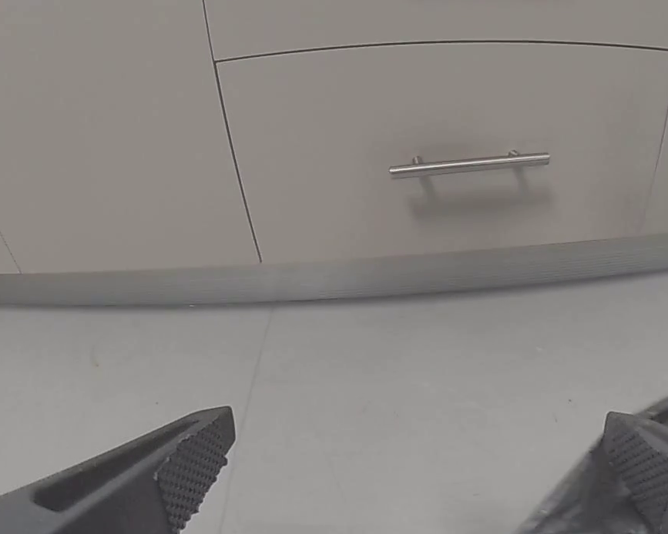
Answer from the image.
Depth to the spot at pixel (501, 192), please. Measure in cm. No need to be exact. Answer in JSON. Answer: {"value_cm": 38}
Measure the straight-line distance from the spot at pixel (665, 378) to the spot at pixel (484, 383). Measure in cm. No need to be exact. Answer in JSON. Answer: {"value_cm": 22}
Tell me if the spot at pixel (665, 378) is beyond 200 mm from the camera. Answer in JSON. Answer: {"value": true}
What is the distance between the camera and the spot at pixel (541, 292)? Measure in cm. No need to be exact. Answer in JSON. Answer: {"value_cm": 51}
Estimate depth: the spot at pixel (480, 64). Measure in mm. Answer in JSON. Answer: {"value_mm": 307}
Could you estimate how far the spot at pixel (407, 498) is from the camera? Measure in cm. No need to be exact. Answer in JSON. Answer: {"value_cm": 33}
